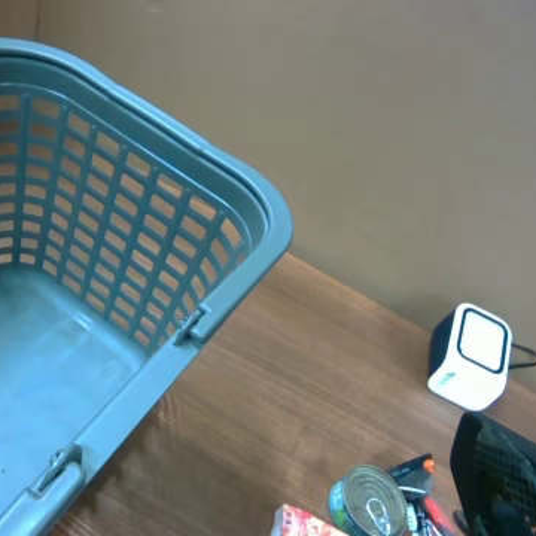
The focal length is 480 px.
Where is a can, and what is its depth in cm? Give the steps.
Pixel: (365, 499)
Edge pixels: (328, 501), (404, 501)
Span in the image = 404 - 328 = 76 px
True span ~ 8.0 cm
Depth = focal length * true span / span in the image = 480 * 8.0 / 76 = 50.5 cm
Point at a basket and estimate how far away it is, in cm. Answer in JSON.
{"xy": [8, 244], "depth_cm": 52.4}
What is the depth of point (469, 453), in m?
0.089
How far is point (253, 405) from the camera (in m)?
0.573
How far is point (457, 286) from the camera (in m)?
0.725
